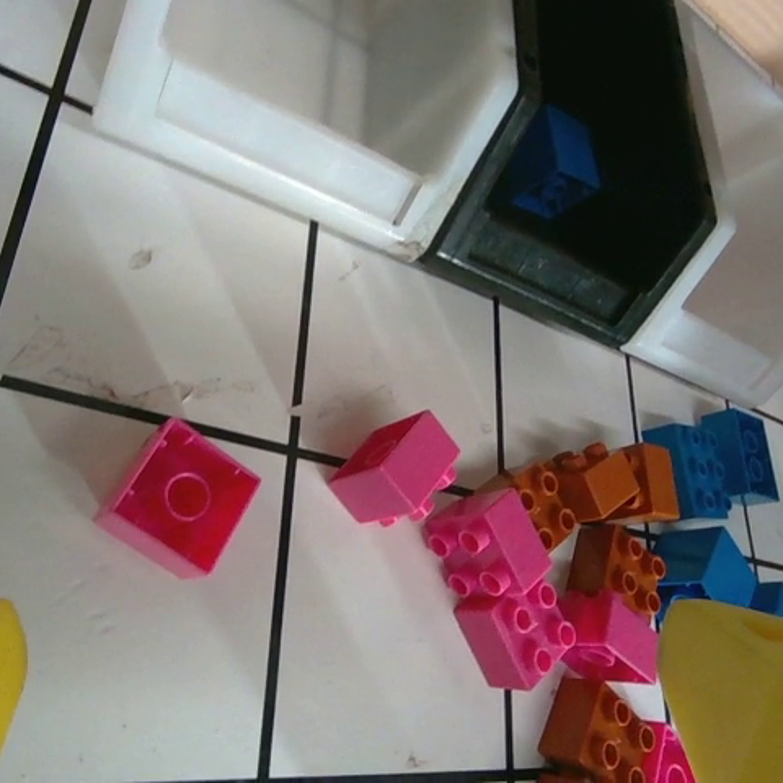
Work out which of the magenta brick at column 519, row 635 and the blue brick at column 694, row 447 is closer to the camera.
magenta brick
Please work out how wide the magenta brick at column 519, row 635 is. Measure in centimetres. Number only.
3.6
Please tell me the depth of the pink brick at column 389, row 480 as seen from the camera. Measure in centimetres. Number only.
20.1
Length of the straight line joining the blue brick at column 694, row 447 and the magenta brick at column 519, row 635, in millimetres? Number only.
160
